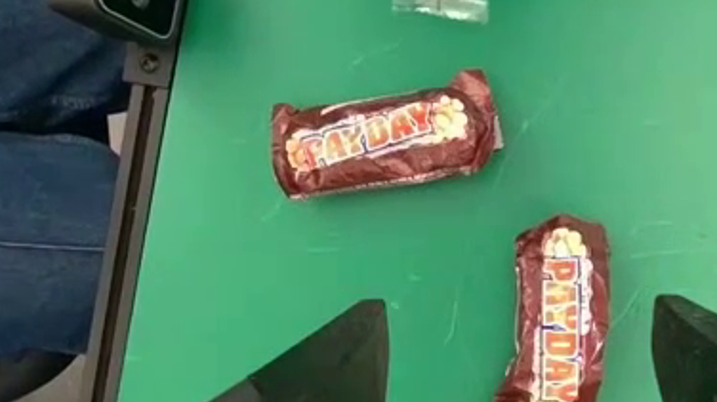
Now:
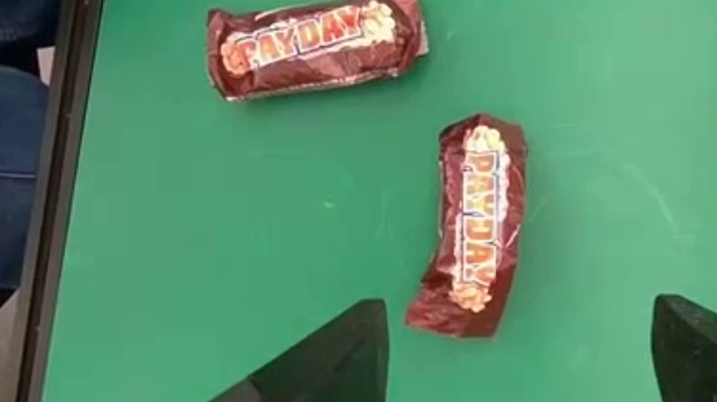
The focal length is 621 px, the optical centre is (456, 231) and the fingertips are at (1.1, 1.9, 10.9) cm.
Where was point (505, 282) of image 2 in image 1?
[588, 400]
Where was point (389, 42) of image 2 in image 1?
[462, 139]
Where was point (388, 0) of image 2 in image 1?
[459, 94]
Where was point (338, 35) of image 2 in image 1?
[407, 132]
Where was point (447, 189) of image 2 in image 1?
[524, 299]
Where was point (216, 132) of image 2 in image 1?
[280, 231]
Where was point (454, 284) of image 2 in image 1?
out of view
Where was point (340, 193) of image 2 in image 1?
[408, 297]
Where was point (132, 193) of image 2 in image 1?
[195, 291]
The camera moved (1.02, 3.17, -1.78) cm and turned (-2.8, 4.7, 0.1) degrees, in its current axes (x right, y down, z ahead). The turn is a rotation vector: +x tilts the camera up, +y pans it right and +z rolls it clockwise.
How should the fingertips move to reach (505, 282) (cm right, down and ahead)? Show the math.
In image 1: (588, 400)
Lens distortion: small
Corrected for the turn = (588, 400) rotated by (2.8, -4.7, -0.1) degrees = (535, 366)
Shift in y = 366 - 282 = 84 px
Pixels from centre = 366 - 231 = 135 px
Depth = (focal length × move down - pixels from centre × move ahead) / shift = (621 × 3.17 - 135 × (-1.78)) / 84 = (1968.57 - (-240.3)) / 84 = 2208.87 / 84 = 26.3 cm
Right of the camera = (x - centre x) × depth / focal length = (505 - 456) × 26.3 / 621 = 2.1 cm
Down from the camera = (y - centre y) × depth / focal length = (282 - 231) × 26.3 / 621 = 2.2 cm
From the fingertips = (right, down, depth) - fingertips = (2.1, 2.2, 26.3) - (1.1, 1.9, 10.9) = (1.0, 0.3, 15.4) cm
Between the fingers? no
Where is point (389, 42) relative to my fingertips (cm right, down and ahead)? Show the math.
In image 1: (462, 139)
Lens distortion: small
Corrected for the turn = (462, 139) rotated by (2.8, -4.7, -0.1) degrees = (411, 107)
Shift in y = 107 - 42 = 65 px
Pixels from centre = 107 - 231 = -124 px
Depth = (focal length × move down - pixels from centre × move ahead) / shift = (621 × 3.17 - (-124) × (-1.78)) / 65 = (1968.57 - 220.72) / 65 = 1747.85 / 65 = 26.9 cm
Right of the camera = (x - centre x) × depth / focal length = (389 - 456) × 26.9 / 621 = -2.9 cm
Down from the camera = (y - centre y) × depth / focal length = (42 - 231) × 26.9 / 621 = -8.2 cm
From the fingertips = (right, down, depth) - fingertips = (-2.9, -8.2, 26.9) - (1.1, 1.9, 10.9) = (-4.0, -10.1, 16.0) cm
Between the fingers? no
